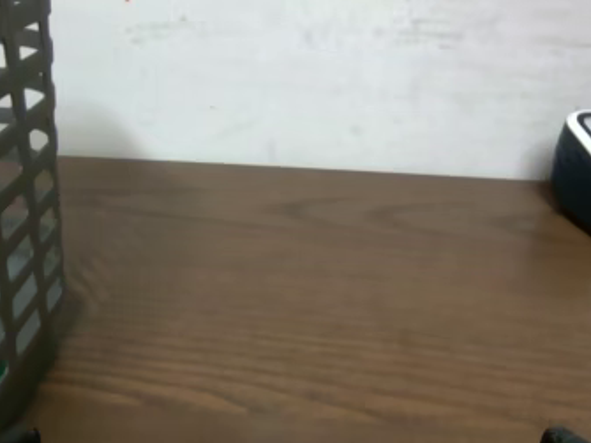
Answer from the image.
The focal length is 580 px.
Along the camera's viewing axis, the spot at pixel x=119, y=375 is 0.338 meters out.
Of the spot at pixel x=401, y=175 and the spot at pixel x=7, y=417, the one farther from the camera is the spot at pixel x=401, y=175.
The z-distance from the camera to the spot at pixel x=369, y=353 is 0.362 meters.
